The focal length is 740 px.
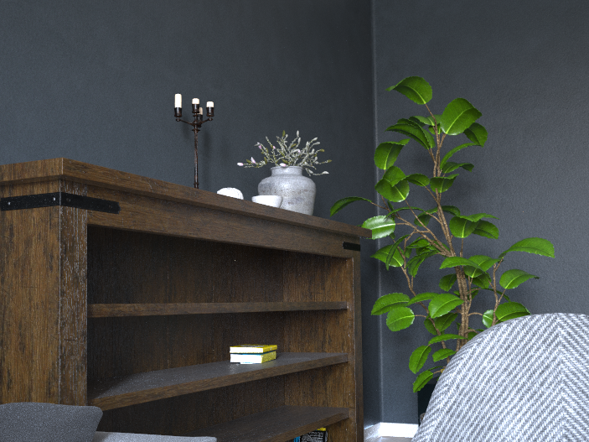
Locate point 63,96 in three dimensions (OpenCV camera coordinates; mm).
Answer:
(-714, -385, 2360)

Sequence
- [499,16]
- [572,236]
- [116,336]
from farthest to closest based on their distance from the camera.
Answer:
[499,16] → [572,236] → [116,336]

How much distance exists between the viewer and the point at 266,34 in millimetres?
3590

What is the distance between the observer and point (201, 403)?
111 inches

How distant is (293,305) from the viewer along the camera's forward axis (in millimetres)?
2806

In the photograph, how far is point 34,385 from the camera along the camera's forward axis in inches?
67.5

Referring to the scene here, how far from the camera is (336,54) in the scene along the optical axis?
14.3ft

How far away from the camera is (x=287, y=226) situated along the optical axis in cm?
273

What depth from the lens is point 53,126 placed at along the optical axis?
91.1 inches

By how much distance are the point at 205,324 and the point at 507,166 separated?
7.76 feet

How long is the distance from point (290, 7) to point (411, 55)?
4.01 feet

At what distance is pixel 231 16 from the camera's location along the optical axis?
10.9ft

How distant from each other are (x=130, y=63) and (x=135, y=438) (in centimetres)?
164

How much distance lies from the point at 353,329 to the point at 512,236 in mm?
1598

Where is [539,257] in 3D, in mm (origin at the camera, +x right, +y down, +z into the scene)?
(1445, 216, 4306)

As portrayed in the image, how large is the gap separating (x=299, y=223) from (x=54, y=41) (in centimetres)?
101

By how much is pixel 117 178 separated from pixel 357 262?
5.47 feet

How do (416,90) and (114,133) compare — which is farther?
(416,90)

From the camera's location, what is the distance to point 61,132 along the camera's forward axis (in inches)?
92.2

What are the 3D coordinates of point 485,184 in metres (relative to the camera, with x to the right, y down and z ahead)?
(1.16, -0.22, 4.49)

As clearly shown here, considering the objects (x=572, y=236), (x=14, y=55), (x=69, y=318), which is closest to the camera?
(x=69, y=318)

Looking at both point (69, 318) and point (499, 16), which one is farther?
point (499, 16)

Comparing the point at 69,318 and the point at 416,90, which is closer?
the point at 69,318
